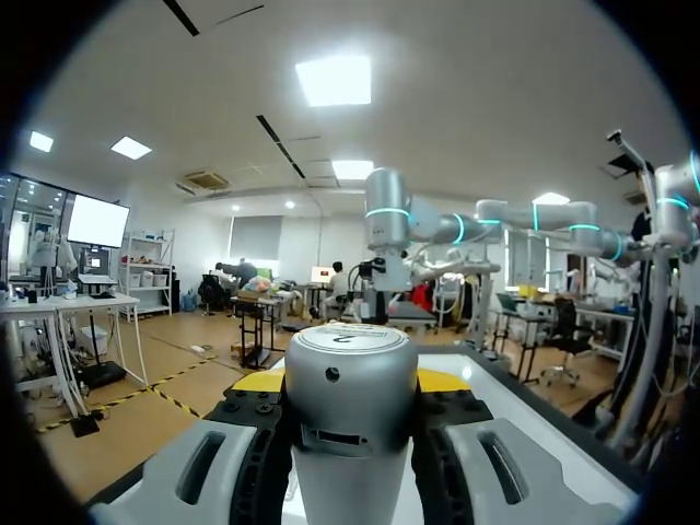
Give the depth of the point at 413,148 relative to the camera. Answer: From the viewpoint of this photo, the point at 413,148 is 2.59 metres away.
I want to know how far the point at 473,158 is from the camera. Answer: The distance from the camera to the point at 473,158 is 2.55 metres.
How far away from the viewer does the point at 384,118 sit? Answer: The camera sees the point at 384,118 at a depth of 2.04 metres.
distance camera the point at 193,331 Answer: The camera sees the point at 193,331 at a depth of 2.87 metres.
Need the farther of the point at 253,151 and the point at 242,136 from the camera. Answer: Seen from the camera, of the point at 253,151 and the point at 242,136 the further one is the point at 253,151.
